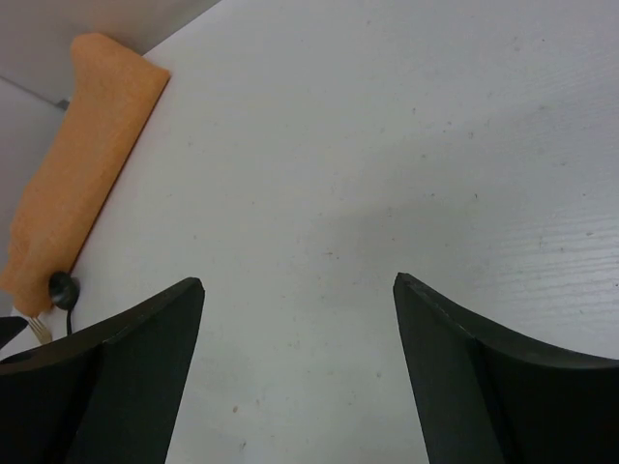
(1) At what distance from the camera does the mat at (82,164) appear?
A) 29.8 cm
B) 53.1 cm
Solution: B
(2) At what distance from the camera does the spoon bowl at (63,287) appear?
A) 98.6 cm
B) 49.6 cm
Solution: B
(3) At what distance from the camera does the spot at pixel (93,87) appear?
A) 95.3 cm
B) 57.4 cm
Solution: B
(4) At what distance from the camera does the spot at pixel (515,414) appear?
A) 3.3 cm
B) 6.1 cm
C) 11.3 cm
D) 21.0 cm
Solution: B
